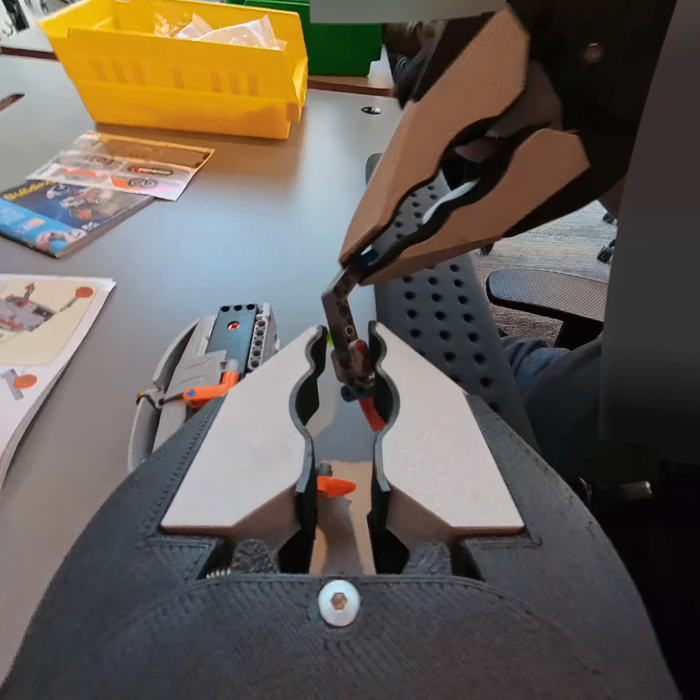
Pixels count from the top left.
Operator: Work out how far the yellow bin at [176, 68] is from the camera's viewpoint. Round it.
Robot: 17 inches
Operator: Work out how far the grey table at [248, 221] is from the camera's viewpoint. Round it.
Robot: 15 inches
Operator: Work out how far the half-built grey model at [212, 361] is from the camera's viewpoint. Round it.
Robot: 7 inches
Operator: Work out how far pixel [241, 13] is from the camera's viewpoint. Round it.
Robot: 21 inches
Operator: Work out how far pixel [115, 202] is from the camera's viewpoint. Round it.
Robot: 15 inches
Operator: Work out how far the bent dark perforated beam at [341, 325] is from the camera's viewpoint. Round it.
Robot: 6 inches
